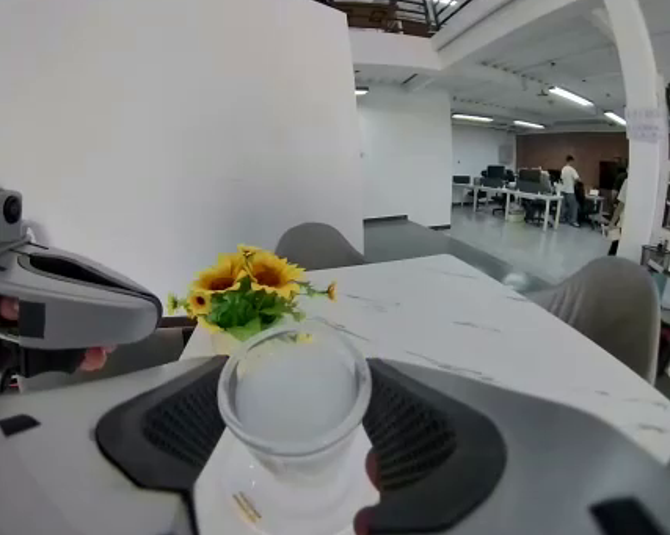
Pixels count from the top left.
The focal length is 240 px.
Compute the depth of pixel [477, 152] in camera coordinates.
196.7 inches
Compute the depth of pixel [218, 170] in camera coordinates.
42.1 inches
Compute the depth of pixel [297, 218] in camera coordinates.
51.0 inches
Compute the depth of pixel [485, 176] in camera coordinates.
204.9 inches
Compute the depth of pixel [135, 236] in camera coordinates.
39.3 inches
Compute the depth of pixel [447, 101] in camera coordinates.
151.1 inches
